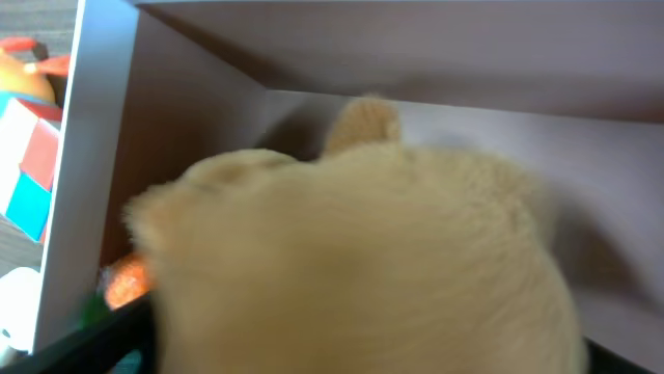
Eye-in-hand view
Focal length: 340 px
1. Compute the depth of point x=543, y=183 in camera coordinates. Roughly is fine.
13 cm
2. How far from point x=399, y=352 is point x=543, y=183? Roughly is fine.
10 cm
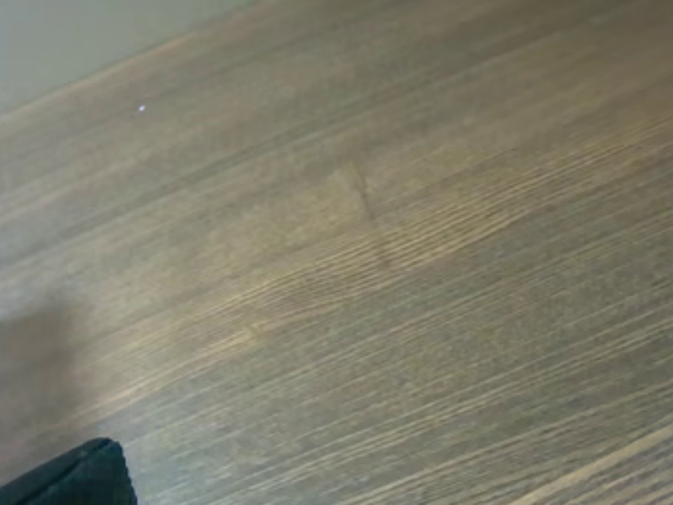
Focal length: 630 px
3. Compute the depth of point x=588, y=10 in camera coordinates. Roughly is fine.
39 cm
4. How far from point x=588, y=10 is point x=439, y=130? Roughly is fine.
14 cm
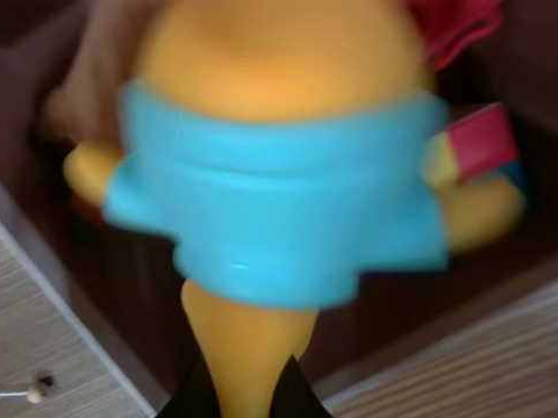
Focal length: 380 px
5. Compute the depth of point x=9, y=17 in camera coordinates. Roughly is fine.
17 cm
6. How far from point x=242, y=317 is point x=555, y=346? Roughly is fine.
26 cm
